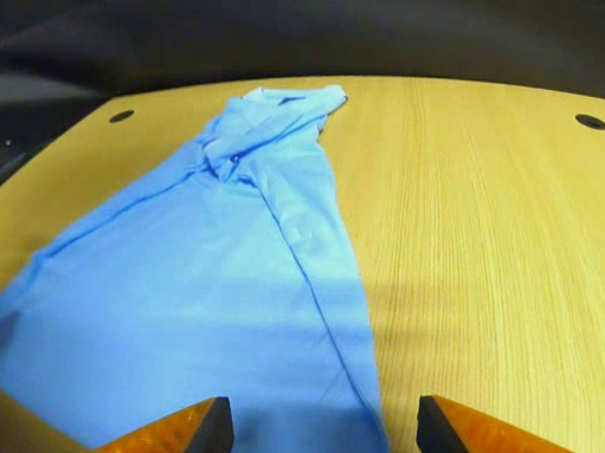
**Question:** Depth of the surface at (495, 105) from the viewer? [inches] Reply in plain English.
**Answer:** About 19.1 inches.

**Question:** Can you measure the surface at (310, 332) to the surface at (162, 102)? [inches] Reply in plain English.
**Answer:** Straight line: 25.3 inches.

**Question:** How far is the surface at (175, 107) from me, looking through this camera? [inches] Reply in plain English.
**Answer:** I'd say 25.6 inches.

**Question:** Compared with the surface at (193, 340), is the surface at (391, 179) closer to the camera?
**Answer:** nope

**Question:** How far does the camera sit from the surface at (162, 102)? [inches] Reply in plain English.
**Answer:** Close to 27.2 inches.

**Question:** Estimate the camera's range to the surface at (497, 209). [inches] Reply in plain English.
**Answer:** 12.2 inches from the camera.

